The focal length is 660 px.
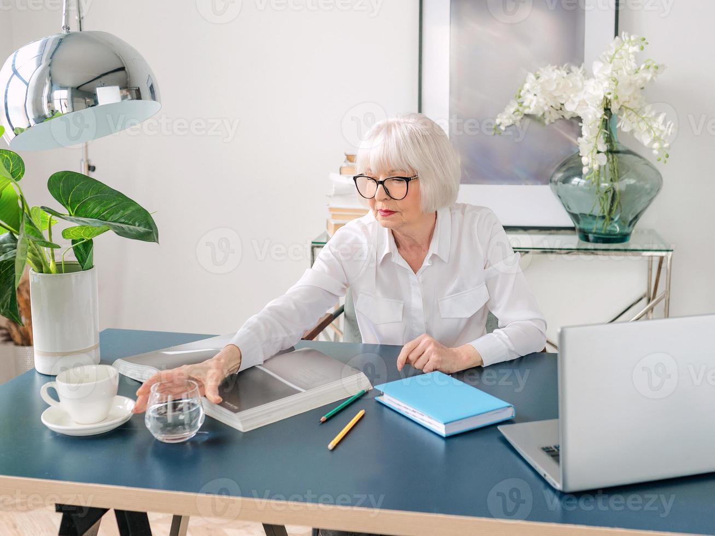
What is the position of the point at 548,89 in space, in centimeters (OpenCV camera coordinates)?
(69, -64, 238)

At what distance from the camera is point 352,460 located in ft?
3.32

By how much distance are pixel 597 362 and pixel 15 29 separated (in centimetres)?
308

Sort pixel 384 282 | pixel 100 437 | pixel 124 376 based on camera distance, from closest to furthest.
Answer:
pixel 100 437 < pixel 124 376 < pixel 384 282

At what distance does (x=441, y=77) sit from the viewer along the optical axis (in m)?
2.61

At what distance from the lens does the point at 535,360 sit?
1.50 meters

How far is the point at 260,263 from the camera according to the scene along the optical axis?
9.78 feet

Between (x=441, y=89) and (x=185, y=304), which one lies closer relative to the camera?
(x=441, y=89)

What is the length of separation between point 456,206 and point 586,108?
2.22 ft

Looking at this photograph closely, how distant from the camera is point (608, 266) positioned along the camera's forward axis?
105 inches

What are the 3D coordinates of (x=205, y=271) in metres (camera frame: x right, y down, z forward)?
(-0.70, 0.01, 3.04)

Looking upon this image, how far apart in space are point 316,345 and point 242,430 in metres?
0.49

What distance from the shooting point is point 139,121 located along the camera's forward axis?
1.53 metres

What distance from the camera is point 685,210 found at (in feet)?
8.45

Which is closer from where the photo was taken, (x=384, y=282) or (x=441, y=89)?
(x=384, y=282)

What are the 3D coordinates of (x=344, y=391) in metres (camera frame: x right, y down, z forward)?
(-0.02, 0.24, 1.26)

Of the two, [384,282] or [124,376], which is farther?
[384,282]

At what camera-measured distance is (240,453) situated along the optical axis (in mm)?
1034

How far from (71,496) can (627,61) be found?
6.74ft

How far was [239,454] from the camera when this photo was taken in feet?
3.39

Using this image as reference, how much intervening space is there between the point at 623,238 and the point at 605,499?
1.60 m

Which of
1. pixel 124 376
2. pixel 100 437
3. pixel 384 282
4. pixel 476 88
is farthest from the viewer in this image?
pixel 476 88

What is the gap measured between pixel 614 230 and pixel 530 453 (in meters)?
1.53
